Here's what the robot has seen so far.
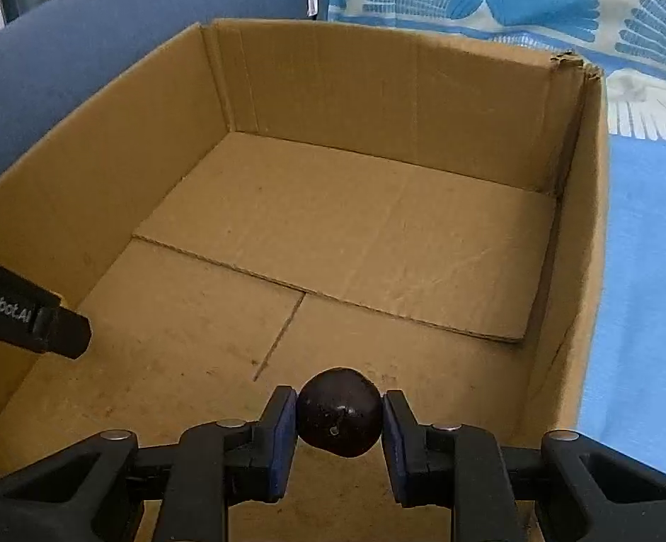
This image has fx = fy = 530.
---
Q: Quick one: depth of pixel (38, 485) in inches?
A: Depth: 3 in.
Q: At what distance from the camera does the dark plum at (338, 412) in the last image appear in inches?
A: Close to 5 in.
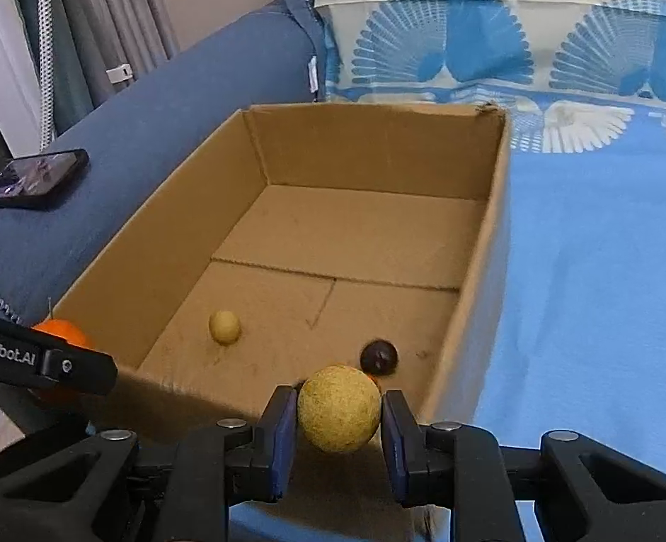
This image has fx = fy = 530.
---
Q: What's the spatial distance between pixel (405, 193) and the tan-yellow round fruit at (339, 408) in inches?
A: Around 17 in.
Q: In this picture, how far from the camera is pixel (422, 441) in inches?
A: That's 4 in.
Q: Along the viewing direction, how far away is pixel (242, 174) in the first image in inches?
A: 15 in, roughly.
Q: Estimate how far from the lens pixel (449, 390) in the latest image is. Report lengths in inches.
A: About 10 in.
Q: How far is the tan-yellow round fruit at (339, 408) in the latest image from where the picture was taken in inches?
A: The tan-yellow round fruit at (339, 408) in the latest image sits about 5 in away.
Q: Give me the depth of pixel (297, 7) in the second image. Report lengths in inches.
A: Estimated at 29 in.
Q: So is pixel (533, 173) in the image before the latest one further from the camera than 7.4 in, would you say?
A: Yes.
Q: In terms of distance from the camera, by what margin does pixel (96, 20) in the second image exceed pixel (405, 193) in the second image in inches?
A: Something like 11 in.
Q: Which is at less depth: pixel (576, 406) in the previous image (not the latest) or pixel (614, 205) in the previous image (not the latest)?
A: Pixel (576, 406) in the previous image (not the latest) is the nearer one.
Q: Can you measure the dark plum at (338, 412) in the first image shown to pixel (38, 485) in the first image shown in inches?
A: Around 3 in.
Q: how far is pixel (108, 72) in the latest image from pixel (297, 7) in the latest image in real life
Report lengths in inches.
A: Estimated: 16 in.
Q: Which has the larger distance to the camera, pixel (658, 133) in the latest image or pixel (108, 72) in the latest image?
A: Probably pixel (108, 72) in the latest image.
